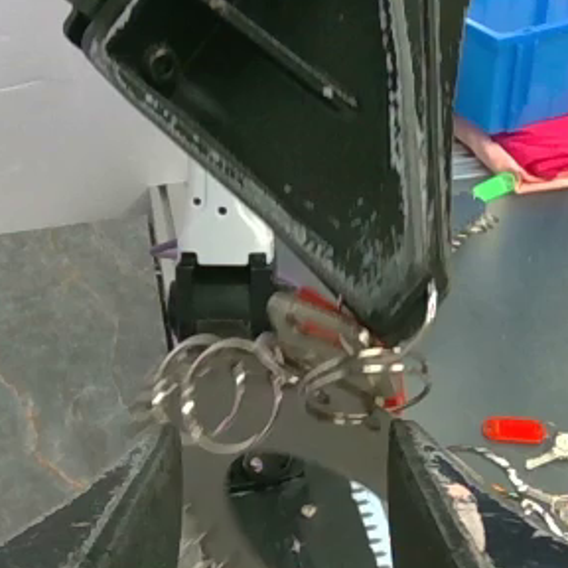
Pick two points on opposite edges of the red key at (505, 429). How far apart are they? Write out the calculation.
Actual span ≈ 4.8 cm
Edges: (481, 428), (544, 432)
Span in pixels = √((544 - 481)² + (432 - 428)²) = 63 px
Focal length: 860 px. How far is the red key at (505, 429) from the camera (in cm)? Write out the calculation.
Distance = focal length × actual span / span in pixels = 860 × 4.8 / 63 = 65.5 cm
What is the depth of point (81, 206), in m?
0.90
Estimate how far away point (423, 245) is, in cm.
12.9
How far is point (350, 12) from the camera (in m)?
0.15
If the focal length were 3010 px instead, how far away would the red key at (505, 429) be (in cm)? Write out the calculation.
Distance = focal length × actual span / span in pixels = 3010 × 4.8 / 63 = 229.3 cm
